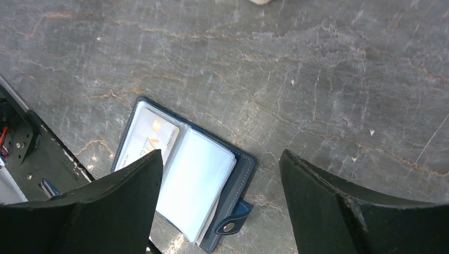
If the arm slides the dark blue wallet to the left in the image, does that move it away from or toward the credit card at (153, 135)?
A) toward
B) away from
=> A
Turned a quarter turn clockwise, would the credit card at (153, 135) sit above the dark blue wallet in the picture?
A) no
B) yes
=> B
